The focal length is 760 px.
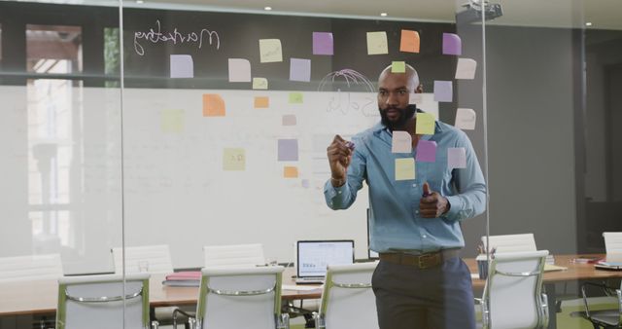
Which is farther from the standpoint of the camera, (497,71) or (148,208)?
(497,71)

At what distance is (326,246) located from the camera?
389 cm

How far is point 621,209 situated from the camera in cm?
492

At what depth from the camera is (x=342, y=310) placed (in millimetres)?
3947

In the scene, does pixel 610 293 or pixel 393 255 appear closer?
pixel 393 255

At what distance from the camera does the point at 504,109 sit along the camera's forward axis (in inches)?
172

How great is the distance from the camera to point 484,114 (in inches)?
167

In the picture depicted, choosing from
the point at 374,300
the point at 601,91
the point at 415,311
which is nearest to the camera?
the point at 415,311

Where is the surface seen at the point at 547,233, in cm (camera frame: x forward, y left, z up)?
(456, -143, -41)

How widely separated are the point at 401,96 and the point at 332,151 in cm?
45

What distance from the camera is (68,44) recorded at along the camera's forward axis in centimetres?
349

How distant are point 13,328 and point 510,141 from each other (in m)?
2.83

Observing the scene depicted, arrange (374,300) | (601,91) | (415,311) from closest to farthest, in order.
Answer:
(415,311)
(374,300)
(601,91)

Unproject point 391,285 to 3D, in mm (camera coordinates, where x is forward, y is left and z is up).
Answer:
(3256, -345, -521)

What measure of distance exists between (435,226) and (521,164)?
1.22 metres

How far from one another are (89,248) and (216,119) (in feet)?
2.80

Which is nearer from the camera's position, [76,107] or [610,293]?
[76,107]

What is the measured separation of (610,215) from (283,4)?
2570mm

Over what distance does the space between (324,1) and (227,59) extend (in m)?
0.64

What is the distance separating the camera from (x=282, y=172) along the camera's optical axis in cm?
374

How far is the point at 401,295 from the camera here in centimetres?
325

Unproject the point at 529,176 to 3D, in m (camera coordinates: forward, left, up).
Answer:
(4.50, -1.30, -0.07)

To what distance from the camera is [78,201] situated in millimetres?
3523
